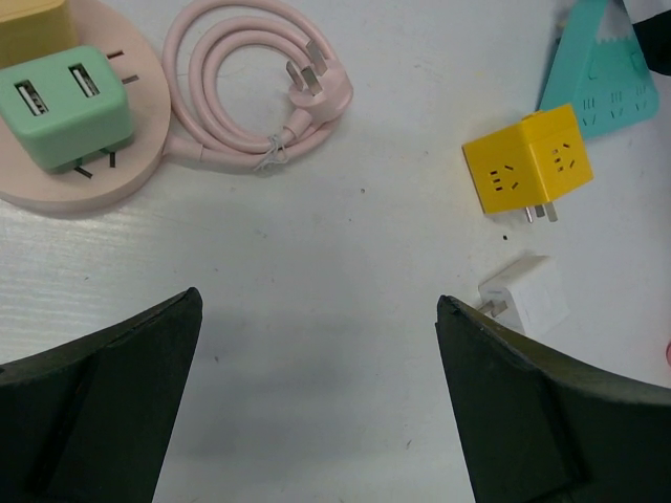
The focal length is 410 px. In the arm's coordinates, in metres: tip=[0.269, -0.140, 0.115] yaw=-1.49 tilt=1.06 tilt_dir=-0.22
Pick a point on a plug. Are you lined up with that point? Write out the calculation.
Plug: pixel (522, 298)
Where the gripper would land, going straight down: (242, 300)
Error right in the picture ≈ 0.196 m
Error up in the picture ≈ 0.003 m
Picture right, in the arm's axes = (cos(yaw), sin(yaw)) = (cos(-1.49), sin(-1.49)) = (0.081, -0.997)
Picture up, in the arm's axes = (-sin(yaw), cos(yaw)) = (0.997, 0.081)
Move = error right × picture right + error up × picture up = 0.196 × (0.081, -0.997) + 0.003 × (0.997, 0.081) = (0.019, -0.195) m
Goal = tip + move = (0.269, -0.140) + (0.019, -0.195) = (0.288, -0.335) m
Length of the move = √(0.019² + (-0.195)²) = 0.196 m
Lined up (within 0.02 m)? 0.196 ≥ 0.02, so no
